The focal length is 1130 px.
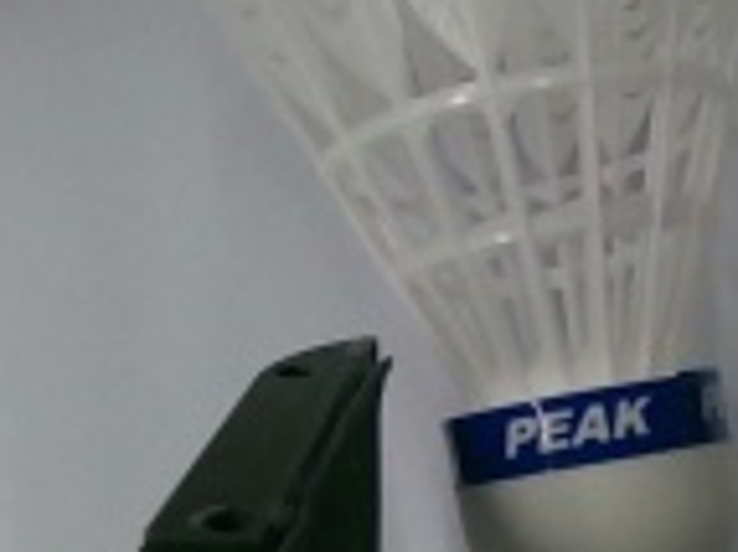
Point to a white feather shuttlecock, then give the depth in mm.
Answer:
(580,214), 103 mm

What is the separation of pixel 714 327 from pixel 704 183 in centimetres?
3.1

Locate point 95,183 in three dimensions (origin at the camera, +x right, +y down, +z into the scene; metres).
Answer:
(-0.035, -0.012, 0.155)

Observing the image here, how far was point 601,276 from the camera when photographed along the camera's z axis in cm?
10.2

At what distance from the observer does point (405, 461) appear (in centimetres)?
12.2

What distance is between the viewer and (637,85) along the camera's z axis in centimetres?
10.1

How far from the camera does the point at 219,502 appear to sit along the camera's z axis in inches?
2.82

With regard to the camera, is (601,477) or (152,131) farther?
(152,131)

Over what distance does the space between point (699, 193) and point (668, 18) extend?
16 millimetres

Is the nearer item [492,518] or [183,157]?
[492,518]

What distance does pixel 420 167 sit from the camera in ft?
0.320

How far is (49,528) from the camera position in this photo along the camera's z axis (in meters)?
0.138

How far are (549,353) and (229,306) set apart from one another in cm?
5.2

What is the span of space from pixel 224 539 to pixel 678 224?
46 mm

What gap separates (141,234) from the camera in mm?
150

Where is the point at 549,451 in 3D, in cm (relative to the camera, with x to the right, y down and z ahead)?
(1.7, 1.7, 10.4)

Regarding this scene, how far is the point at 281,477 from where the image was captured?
7.4cm
